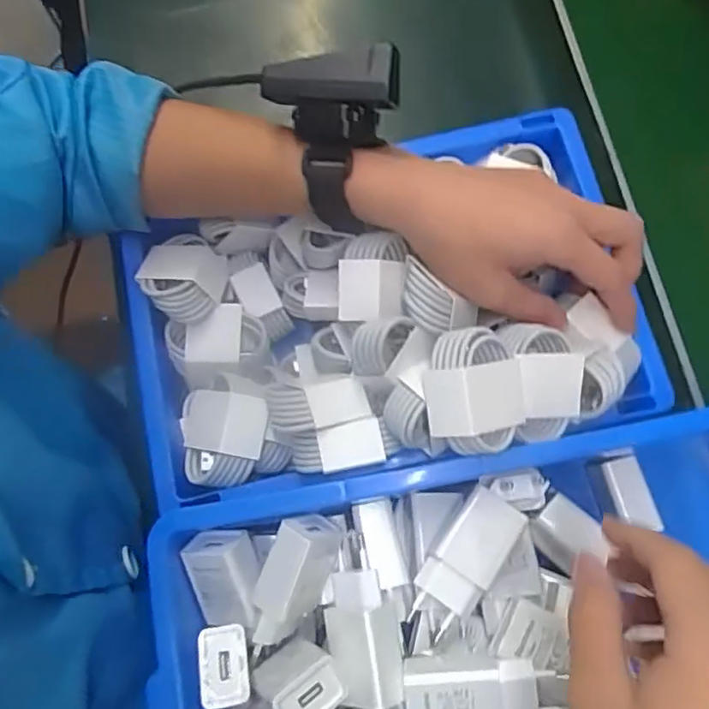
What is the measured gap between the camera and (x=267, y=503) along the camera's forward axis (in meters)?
0.327

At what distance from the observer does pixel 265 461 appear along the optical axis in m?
0.370

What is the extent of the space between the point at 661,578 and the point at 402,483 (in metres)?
0.135

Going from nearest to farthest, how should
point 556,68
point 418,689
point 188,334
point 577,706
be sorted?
point 577,706
point 418,689
point 188,334
point 556,68

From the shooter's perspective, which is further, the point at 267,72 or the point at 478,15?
the point at 478,15

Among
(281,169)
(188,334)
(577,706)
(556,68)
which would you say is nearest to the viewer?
(577,706)

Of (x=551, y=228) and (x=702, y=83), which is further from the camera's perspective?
(x=702, y=83)

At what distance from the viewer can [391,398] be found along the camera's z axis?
1.131 ft

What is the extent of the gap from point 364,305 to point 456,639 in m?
0.195

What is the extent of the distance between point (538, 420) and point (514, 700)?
141 millimetres

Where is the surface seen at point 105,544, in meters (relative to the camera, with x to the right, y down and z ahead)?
(-0.140, 0.107, 0.347)

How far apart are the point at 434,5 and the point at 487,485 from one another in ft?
1.331

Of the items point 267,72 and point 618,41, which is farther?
point 618,41

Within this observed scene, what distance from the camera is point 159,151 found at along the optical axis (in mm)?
352

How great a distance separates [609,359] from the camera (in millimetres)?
343

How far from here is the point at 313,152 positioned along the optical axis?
332 mm

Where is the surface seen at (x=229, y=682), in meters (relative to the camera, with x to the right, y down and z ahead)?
(-0.060, 0.157, 0.295)

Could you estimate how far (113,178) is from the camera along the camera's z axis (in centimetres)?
35.3

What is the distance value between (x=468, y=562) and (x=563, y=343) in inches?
5.08

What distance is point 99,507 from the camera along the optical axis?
353 mm

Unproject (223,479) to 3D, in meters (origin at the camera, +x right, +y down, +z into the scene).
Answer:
(-0.076, 0.072, 0.357)

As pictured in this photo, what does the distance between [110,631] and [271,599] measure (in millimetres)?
85

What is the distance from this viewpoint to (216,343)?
39.6 cm
